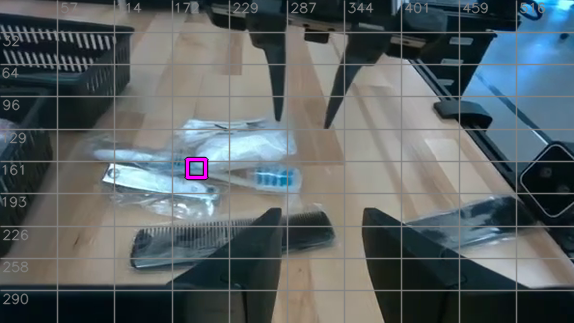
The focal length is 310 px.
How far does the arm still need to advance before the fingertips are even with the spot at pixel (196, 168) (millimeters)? About 113mm
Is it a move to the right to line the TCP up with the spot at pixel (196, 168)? Nope
